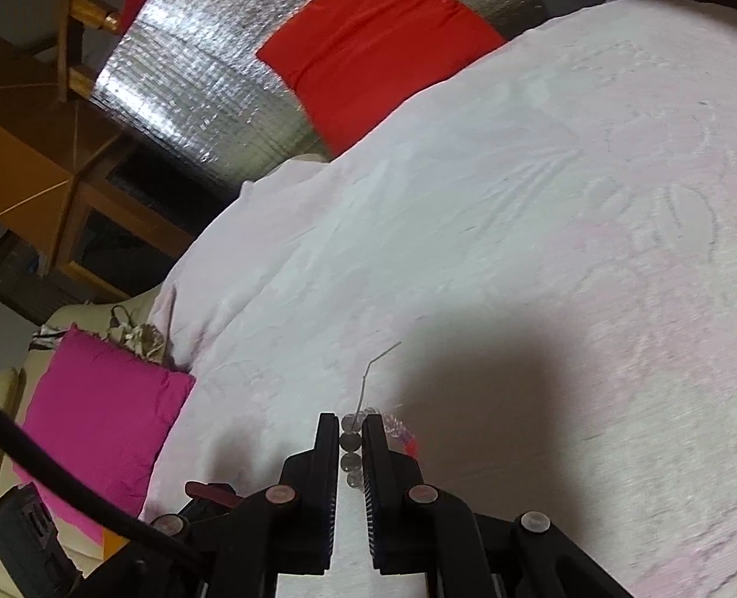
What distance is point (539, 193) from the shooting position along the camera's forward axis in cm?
23.3

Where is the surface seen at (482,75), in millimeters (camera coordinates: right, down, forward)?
(154, -299, 400)

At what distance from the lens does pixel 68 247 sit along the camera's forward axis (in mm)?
815

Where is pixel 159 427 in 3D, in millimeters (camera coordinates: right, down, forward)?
(-352, 213, 512)

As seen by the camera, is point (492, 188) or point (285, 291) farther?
point (285, 291)

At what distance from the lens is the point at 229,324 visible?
1.816ft

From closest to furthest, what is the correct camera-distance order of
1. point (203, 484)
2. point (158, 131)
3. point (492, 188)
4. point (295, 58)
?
point (203, 484)
point (492, 188)
point (295, 58)
point (158, 131)

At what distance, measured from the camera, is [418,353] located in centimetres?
23.9

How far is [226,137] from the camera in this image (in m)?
0.87

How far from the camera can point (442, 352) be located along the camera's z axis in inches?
8.85

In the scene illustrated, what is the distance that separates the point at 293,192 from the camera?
1.765 ft

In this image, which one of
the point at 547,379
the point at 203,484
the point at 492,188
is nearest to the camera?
the point at 547,379

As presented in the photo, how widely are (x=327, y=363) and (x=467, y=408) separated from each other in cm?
14.3

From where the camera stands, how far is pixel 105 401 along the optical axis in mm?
505

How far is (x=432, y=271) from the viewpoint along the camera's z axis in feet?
0.88

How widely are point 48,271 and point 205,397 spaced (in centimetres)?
93.1

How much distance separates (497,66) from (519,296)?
37.0 cm

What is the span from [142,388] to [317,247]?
40.3 cm

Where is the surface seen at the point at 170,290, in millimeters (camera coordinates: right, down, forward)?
(-391, -24, 647)

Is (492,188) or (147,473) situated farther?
(147,473)

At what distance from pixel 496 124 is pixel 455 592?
1.220ft

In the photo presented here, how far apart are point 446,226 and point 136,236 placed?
896 millimetres

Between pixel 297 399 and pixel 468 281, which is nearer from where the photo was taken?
pixel 468 281
